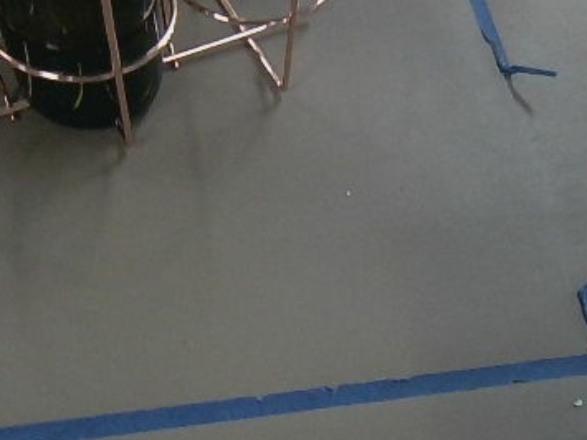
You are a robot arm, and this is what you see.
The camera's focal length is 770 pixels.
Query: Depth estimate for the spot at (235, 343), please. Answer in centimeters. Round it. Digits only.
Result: 34
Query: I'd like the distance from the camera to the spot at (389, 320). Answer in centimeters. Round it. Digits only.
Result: 35
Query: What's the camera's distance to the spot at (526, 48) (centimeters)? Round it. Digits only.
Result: 45
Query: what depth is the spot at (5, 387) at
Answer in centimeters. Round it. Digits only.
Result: 32
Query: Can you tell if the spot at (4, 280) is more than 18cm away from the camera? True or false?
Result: true
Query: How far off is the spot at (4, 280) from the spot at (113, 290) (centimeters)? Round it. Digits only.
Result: 5
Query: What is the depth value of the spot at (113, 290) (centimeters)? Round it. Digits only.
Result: 35
